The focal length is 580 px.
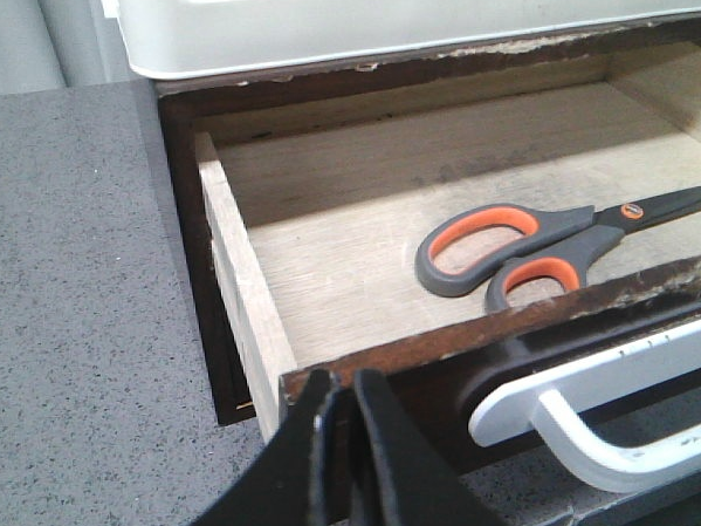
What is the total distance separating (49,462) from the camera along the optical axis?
32.5 centimetres

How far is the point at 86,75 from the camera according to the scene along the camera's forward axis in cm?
67.9

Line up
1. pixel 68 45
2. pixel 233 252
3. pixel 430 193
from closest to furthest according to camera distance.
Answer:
pixel 233 252 < pixel 430 193 < pixel 68 45

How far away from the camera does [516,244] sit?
0.276 metres

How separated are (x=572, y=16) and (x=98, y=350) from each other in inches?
13.37

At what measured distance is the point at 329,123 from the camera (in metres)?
0.356

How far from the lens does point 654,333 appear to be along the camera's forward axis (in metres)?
0.182

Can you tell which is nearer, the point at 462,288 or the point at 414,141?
the point at 462,288

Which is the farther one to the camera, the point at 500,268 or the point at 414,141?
the point at 414,141

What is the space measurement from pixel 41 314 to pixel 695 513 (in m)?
0.425

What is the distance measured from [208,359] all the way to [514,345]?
0.616ft

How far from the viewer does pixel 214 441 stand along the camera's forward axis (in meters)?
0.337

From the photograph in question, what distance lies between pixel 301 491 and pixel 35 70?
71.4 cm

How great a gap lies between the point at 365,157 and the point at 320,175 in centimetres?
3.2

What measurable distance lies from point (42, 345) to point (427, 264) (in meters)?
0.273

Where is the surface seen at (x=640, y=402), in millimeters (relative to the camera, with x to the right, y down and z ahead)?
(104, 50, 211)

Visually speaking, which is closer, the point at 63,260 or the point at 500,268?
the point at 500,268

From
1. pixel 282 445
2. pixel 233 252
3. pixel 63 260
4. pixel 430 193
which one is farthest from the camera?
pixel 63 260

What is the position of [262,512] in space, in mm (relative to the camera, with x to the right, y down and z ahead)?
(-10, 28, 67)

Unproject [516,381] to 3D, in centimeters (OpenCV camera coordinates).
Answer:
(4.8, 3.4, 16.8)

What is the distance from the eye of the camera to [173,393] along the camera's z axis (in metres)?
0.361

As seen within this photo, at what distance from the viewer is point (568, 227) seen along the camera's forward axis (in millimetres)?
283

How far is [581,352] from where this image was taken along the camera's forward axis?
175 millimetres
